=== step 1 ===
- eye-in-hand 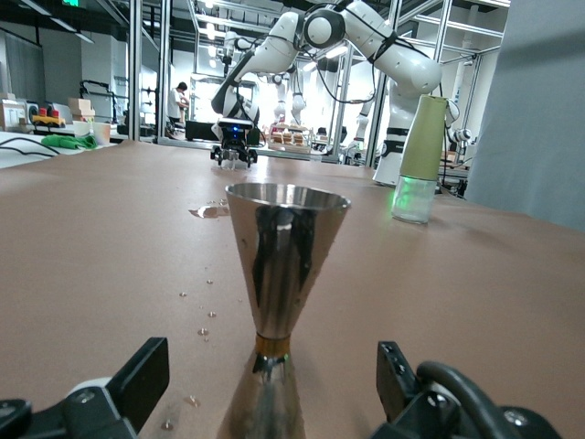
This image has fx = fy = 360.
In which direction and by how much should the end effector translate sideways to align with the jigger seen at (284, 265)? 7 mm to the right
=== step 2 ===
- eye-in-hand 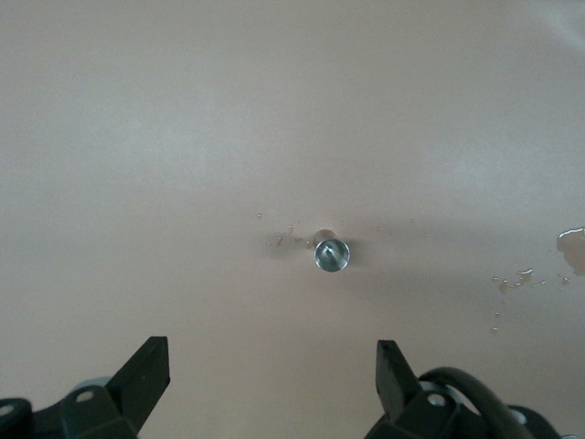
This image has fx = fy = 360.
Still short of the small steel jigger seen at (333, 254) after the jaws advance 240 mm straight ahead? yes
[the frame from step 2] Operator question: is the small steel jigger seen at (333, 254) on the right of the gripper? yes
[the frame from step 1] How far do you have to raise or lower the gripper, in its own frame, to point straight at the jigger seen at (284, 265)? 49 mm up
